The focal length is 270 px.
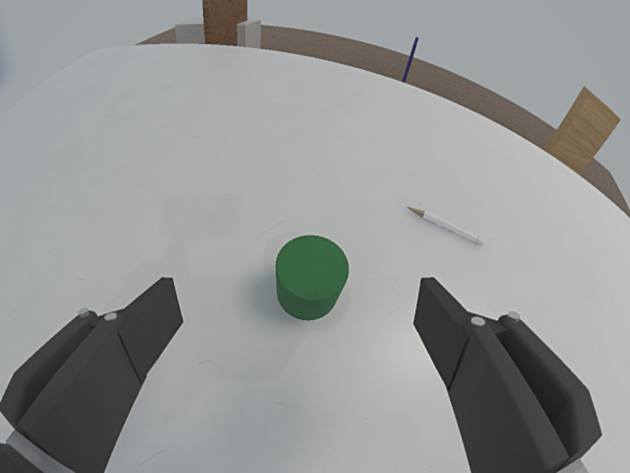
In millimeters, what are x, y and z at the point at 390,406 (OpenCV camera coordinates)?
(55, 123, 167)

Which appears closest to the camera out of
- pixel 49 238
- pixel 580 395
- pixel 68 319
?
pixel 580 395

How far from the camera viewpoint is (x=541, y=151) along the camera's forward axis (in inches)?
16.88

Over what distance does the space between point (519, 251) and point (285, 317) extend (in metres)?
0.27

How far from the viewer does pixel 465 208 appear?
11.29 inches

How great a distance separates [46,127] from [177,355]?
540 millimetres

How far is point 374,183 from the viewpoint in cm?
28.9

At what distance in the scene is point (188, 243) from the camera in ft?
0.73

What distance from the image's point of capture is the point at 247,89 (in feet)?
1.27

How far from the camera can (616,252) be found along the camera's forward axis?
0.970 ft

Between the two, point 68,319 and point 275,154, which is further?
point 275,154

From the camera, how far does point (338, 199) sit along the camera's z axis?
0.27 meters

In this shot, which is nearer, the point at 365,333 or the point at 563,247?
the point at 365,333

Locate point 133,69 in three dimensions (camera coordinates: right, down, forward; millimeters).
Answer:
(-415, -382, 446)

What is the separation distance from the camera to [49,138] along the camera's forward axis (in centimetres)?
30.0

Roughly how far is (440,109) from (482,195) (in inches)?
8.50

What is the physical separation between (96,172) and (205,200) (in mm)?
173

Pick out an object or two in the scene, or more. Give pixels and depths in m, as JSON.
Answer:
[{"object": "cylinder", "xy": [310, 276], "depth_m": 0.171}, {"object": "pencil", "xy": [449, 226], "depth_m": 0.258}]
